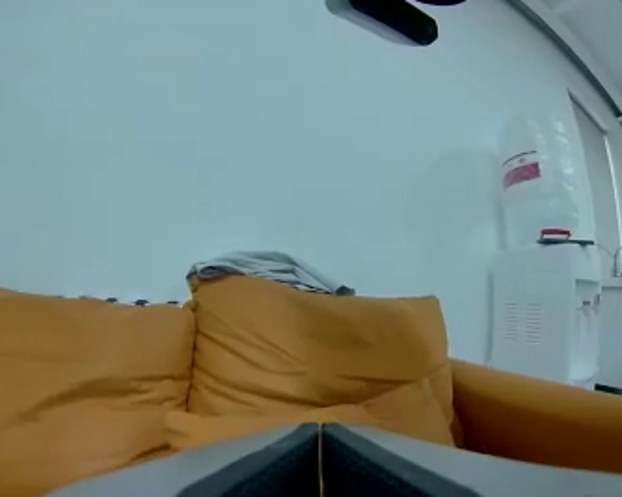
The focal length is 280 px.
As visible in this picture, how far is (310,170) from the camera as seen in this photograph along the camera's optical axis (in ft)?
2.273

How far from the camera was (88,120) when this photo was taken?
0.536 metres

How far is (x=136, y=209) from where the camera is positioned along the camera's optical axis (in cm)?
54.8

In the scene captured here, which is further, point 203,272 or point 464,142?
point 464,142

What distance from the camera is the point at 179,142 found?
60.2cm

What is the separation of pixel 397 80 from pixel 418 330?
2.625 feet

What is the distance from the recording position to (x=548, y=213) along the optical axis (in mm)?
690

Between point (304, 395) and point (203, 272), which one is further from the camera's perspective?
point (203, 272)

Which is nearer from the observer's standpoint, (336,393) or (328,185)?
(336,393)

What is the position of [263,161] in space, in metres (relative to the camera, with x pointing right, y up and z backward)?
(-0.112, 0.208, -0.658)

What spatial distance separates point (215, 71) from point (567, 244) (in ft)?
3.371

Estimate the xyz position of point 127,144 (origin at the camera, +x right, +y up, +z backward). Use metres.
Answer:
(-0.406, 0.242, -0.562)

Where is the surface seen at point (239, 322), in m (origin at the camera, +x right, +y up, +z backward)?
(-0.111, -0.112, -0.411)

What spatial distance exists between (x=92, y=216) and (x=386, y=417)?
0.662 meters

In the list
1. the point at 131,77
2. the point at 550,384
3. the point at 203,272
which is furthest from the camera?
the point at 131,77

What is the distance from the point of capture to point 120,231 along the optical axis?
529 millimetres

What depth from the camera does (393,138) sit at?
2.614 ft

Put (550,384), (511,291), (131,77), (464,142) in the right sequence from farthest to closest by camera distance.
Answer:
(464,142) > (511,291) > (131,77) > (550,384)

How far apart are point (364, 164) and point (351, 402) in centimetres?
60.2

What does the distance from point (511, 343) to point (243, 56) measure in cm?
112.0

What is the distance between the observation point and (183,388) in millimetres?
344

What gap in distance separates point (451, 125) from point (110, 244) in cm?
105.5

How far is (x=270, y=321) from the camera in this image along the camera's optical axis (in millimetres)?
422
